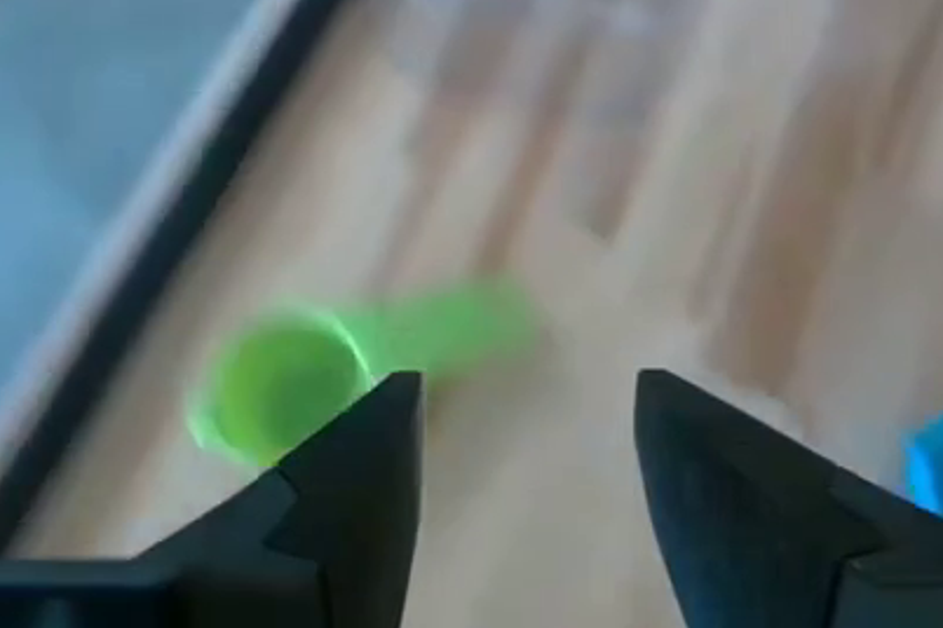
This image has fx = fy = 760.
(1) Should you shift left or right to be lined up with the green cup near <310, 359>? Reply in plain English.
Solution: Horizontally, the green cup near <310, 359> is offset from the gripper to the left.
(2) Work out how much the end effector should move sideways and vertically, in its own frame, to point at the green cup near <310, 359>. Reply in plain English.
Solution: Aligning the claw with the green cup near <310, 359> in the tool frame takes 3.1in left and 3.4in down.
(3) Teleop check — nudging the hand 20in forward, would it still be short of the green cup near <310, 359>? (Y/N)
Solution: N
